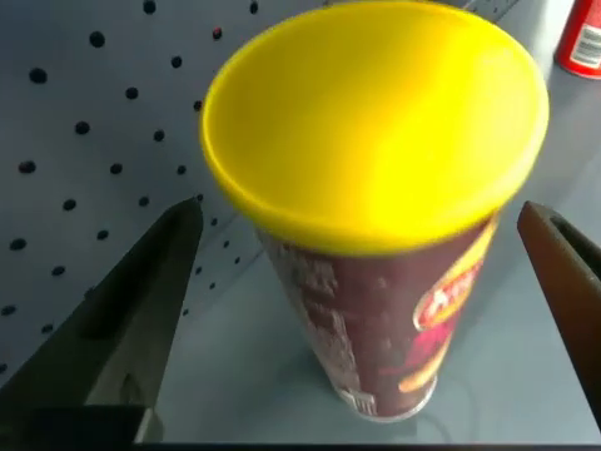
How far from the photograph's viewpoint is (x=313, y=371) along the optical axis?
10.43 inches

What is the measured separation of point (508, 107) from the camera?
0.079 m

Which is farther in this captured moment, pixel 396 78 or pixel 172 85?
pixel 172 85

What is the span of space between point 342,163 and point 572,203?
0.295 m

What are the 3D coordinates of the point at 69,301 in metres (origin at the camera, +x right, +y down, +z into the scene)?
(-0.127, 0.042, 0.235)

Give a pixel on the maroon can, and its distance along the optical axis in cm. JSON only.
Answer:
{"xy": [369, 338], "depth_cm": 11.7}

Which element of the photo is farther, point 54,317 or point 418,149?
point 54,317

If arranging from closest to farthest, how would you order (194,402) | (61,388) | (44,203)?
(61,388) → (44,203) → (194,402)

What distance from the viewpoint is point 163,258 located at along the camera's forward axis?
102 mm

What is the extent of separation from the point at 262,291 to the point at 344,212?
0.243 m

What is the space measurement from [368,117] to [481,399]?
21.7 cm

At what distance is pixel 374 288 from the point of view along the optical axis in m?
0.091

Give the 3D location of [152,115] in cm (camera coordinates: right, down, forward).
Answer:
(-7.3, -5.4, 20.9)

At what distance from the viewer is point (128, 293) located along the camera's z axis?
0.304ft

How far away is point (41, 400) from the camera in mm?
68

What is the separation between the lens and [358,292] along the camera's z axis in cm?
9.4

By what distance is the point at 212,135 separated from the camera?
0.087 m

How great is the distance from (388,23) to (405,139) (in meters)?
0.037
